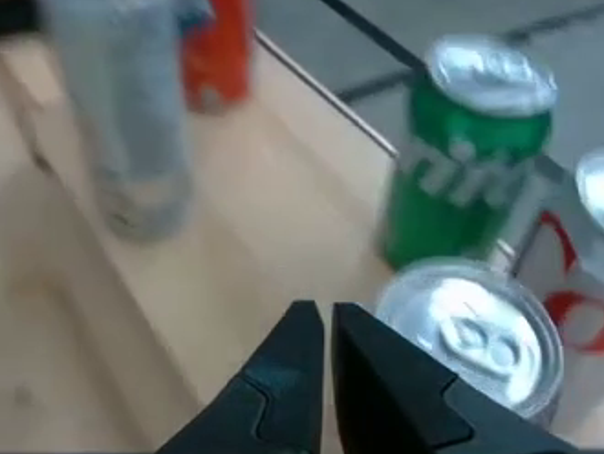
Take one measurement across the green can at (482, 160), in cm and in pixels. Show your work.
Physical span ≈ 5.5 cm
Edge pixels: (405, 145), (529, 169)
Span in pixels = √((529 − 405)² + (169 − 145)²) = 126 px
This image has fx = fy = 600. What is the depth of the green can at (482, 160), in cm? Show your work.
Distance = focal length × physical span / span in pixels = 600 × 5.5 / 126 = 26.2 cm
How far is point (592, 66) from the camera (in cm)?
205.4
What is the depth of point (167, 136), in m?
0.306
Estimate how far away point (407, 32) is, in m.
2.184
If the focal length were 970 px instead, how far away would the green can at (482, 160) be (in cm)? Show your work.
Distance = focal length × physical span / span in pixels = 970 × 5.5 / 126 = 42.3 cm
